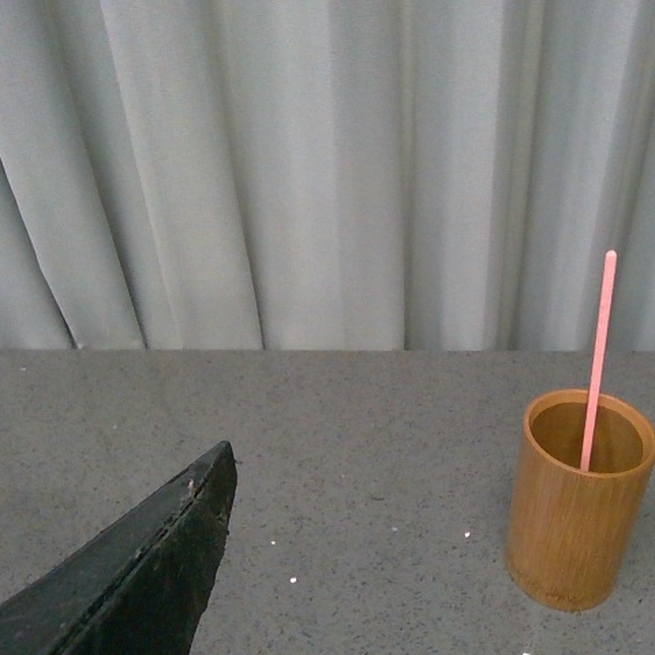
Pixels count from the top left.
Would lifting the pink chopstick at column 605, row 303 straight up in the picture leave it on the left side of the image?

no

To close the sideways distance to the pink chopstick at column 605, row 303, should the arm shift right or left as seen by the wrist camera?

right

